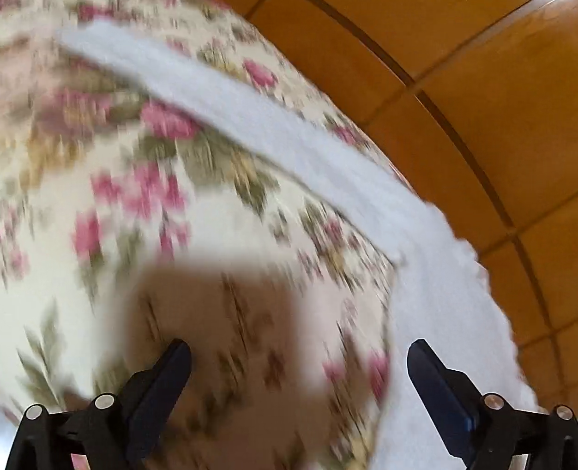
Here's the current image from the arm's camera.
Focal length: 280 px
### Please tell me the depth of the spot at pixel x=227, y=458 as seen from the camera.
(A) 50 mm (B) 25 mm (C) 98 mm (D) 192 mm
(C) 98 mm

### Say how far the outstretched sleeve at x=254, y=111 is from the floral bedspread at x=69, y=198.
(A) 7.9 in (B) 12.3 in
(A) 7.9 in

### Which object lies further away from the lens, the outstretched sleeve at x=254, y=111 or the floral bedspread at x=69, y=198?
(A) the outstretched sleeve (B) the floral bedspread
(A) the outstretched sleeve

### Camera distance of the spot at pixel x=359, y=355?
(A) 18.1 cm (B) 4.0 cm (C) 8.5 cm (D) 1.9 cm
(A) 18.1 cm

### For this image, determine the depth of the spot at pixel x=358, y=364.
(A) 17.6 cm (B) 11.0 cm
(A) 17.6 cm

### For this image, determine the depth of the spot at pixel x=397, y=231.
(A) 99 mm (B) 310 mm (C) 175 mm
(B) 310 mm

